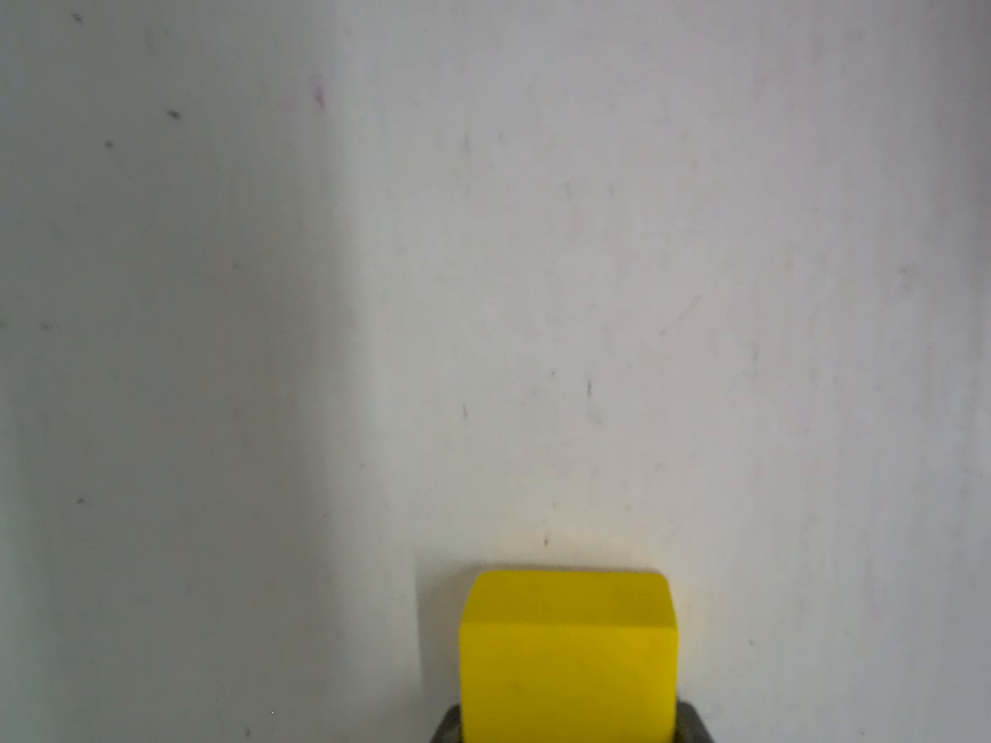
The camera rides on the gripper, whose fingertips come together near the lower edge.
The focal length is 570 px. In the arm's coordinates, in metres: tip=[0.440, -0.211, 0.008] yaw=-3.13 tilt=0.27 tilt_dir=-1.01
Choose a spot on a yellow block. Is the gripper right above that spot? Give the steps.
Yellow block: at (569, 640)
Spot straight below the gripper: (575, 732)
Error right in the image ≈ 0.001 m
Error up in the image ≈ 0.025 m
Image right, in the arm's axes = (cos(yaw), sin(yaw)) = (cos(-3.13), sin(-3.13)) = (-1.000, -0.012)
Image up, in the arm's axes = (-sin(yaw), cos(yaw)) = (0.012, -1.000)
Move = error right × image right + error up × image up = 0.001 × (-1.000, -0.012) + 0.025 × (0.012, -1.000) = (-0.001, -0.025) m
Goal = tip + move = (0.440, -0.211) + (-0.001, -0.025) = (0.439, -0.236) m
Distance to move = √((-0.001)² + (-0.025)²) = 0.025 m
Lined up (within 0.02 m)? 0.025 ≥ 0.02, so no
